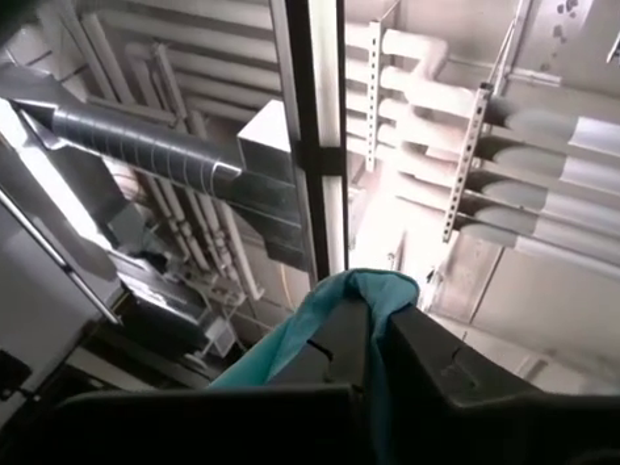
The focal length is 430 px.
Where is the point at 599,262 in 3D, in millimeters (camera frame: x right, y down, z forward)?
(1371, 140, 1908)

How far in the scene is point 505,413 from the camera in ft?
0.135

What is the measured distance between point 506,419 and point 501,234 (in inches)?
89.16

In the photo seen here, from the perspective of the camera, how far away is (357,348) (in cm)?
7.2

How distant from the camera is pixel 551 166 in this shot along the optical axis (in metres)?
1.765

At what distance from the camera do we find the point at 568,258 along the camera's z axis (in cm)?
198.2

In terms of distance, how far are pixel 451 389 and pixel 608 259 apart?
2.291m

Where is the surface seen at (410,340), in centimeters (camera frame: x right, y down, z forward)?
(1.8, 1.9, 7.5)

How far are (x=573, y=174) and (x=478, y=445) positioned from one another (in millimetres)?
2042

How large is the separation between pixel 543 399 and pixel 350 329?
1.85 inches

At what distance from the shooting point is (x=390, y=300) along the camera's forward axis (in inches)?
3.65

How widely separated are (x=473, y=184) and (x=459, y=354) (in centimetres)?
209.9

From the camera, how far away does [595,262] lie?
1916mm

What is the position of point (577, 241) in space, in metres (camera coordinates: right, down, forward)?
(1.271, 0.041, 1.926)

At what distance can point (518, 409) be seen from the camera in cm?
3.9

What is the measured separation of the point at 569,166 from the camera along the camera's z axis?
1736 mm

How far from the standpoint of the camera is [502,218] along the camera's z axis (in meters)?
2.041
